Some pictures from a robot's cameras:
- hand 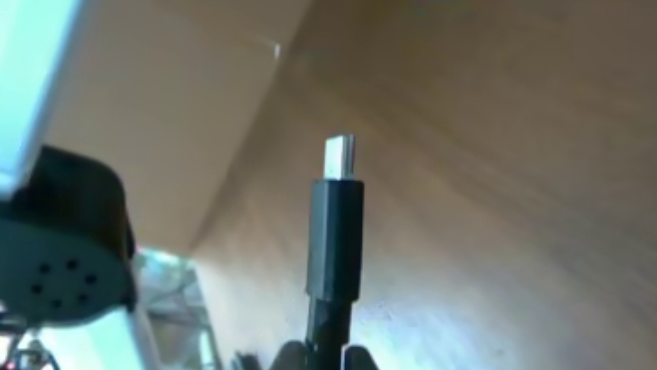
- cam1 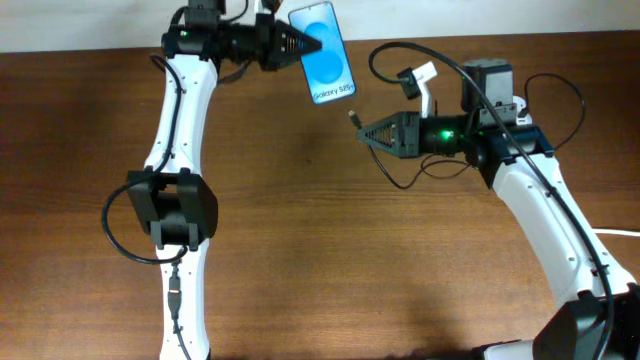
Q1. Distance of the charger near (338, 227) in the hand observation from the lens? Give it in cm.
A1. 9.4

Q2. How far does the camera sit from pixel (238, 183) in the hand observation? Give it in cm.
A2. 93.4

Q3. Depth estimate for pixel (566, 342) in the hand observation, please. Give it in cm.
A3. 36.8

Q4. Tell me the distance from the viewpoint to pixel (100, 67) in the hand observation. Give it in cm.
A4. 85.2

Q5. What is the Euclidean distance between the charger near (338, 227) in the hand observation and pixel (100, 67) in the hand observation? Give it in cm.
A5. 85.0

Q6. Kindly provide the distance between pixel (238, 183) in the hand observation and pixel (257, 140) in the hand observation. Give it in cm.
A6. 7.6

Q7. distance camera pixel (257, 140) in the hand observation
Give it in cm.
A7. 92.5

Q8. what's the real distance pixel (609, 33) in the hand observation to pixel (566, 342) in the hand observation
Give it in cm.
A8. 22.2

